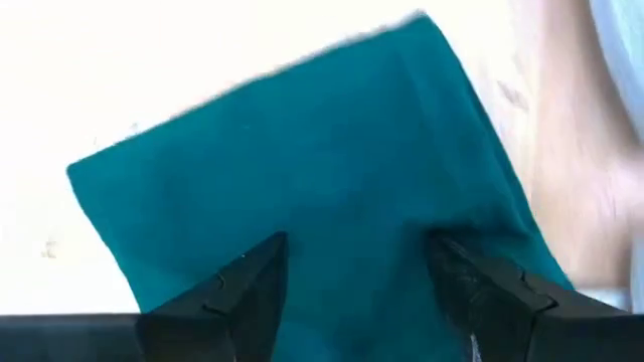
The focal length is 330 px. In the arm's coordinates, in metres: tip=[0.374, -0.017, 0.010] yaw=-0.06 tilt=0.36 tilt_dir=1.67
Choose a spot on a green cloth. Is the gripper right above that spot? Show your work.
Green cloth: pixel (345, 155)
Spot straight below the gripper: (354, 237)
Offset right in the image ≈ -0.003 m
Offset up in the image ≈ 0.030 m
Image right, in the arm's axes = (cos(yaw), sin(yaw)) = (cos(-0.06), sin(-0.06)) = (0.998, -0.060)
Image up, in the arm's axes = (-sin(yaw), cos(yaw)) = (0.060, 0.998)
Move = offset right × image right + offset up × image up = -0.003 × (0.998, -0.060) + 0.030 × (0.060, 0.998) = (-0.001, 0.030) m
Target = tip + move = (0.374, -0.017) + (-0.001, 0.030) = (0.373, 0.013) m
Length of the move = √((-0.001)² + 0.030²) = 0.030 m
Lined up (within 0.02 m)? 0.030 ≥ 0.02, so no
